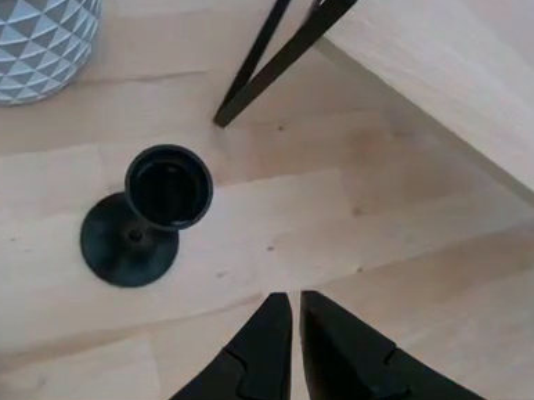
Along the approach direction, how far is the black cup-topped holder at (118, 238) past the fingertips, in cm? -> 18.9
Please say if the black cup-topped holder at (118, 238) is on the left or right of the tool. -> left
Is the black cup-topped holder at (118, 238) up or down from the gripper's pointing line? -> down
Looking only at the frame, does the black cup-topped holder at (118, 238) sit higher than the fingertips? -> yes
